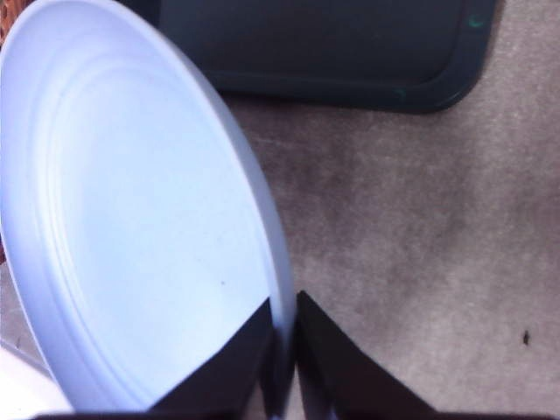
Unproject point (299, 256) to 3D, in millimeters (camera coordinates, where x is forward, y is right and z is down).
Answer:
(209, 6, 25)

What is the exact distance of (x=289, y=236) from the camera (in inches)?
8.41

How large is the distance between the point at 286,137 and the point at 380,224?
0.070m

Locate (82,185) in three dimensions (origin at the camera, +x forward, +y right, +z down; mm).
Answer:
(192, -99, -11)

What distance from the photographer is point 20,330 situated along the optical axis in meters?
0.312

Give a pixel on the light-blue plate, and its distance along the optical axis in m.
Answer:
[130,227], 0.176 m

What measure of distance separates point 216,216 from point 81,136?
86 mm

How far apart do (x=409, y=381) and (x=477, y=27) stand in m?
0.160

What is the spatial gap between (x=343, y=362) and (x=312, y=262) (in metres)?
0.125

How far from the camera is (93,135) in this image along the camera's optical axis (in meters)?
0.172

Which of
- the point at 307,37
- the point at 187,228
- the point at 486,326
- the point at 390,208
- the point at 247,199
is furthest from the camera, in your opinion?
the point at 307,37

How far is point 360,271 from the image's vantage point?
0.638 feet

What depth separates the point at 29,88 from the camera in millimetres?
171

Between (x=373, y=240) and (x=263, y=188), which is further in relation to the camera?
(x=373, y=240)

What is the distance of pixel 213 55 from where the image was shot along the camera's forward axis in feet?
0.780

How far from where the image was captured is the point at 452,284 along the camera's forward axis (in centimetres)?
17.6

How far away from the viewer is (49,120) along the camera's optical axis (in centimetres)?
18.3

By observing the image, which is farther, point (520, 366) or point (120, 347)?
point (120, 347)
